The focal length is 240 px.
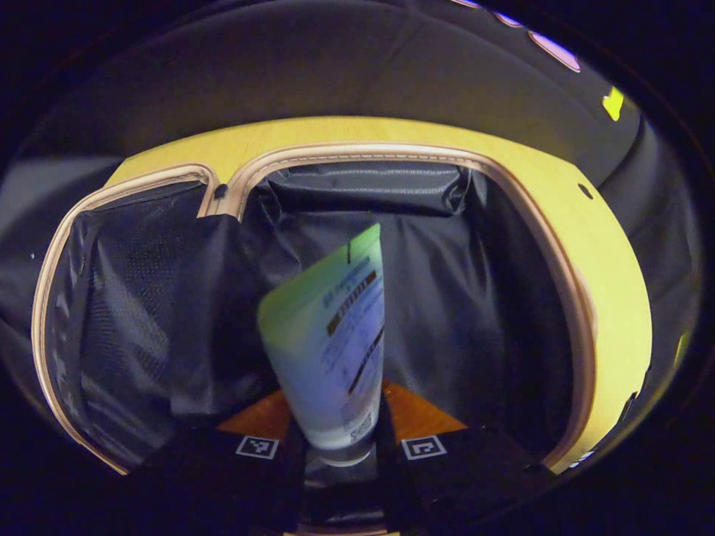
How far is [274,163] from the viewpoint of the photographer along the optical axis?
142mm

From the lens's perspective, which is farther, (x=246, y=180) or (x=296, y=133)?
(x=296, y=133)

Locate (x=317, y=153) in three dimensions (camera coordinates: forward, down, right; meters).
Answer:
(0.146, -0.090, -0.026)

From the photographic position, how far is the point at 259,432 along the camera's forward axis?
0.069 m

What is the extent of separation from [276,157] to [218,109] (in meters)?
0.218

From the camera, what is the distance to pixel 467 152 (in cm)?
16.3

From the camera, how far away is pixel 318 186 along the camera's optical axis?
158 mm

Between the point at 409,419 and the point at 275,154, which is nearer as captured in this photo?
the point at 409,419

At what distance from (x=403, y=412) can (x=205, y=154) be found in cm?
36.9

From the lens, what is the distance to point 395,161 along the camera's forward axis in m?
0.161

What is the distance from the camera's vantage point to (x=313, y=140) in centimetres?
26.2

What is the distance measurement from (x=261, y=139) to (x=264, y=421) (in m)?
0.336

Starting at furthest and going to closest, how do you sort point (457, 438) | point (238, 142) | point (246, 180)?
1. point (238, 142)
2. point (246, 180)
3. point (457, 438)

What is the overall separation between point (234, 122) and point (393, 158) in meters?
0.271

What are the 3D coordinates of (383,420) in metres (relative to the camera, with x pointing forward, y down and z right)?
(0.087, 0.079, 0.013)

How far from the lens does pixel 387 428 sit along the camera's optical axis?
3.13 inches

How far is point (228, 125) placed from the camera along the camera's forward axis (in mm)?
255
